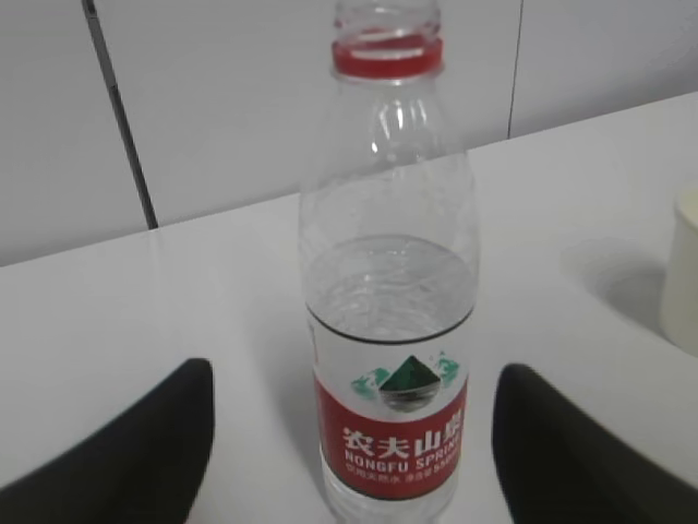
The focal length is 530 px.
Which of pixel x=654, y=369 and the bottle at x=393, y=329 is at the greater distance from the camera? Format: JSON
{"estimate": "pixel x=654, y=369"}
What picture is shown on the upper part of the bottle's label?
A dark green mountain
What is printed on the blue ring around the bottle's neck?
The ring around the bottle's neck is red, not blue, and no printing can be made out on it.
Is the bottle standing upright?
Yes, the bottle is standing upright.
